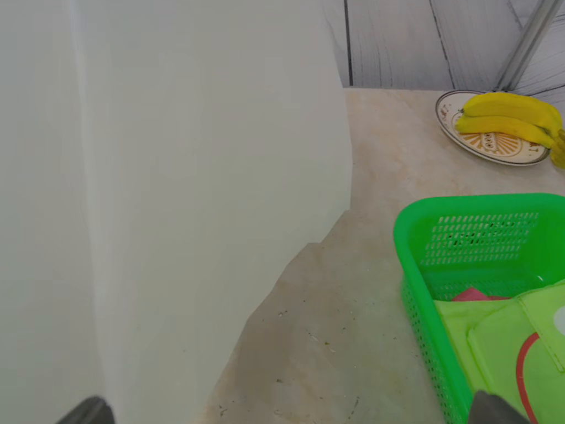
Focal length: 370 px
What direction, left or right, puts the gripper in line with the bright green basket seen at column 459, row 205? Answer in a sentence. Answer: To line up with the bright green basket seen at column 459, row 205, the gripper must shift right.
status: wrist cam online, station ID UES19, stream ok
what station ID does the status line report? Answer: UES19
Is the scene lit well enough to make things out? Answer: Yes, the light is bright and even enough to see things clearly.
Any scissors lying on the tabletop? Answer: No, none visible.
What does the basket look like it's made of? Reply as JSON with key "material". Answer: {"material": "plastic"}
